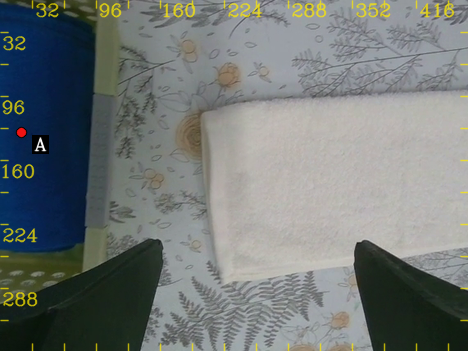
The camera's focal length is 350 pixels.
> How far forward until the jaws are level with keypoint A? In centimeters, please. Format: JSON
{"result_cm": 8.9}
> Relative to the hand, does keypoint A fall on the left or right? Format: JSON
{"result": "left"}
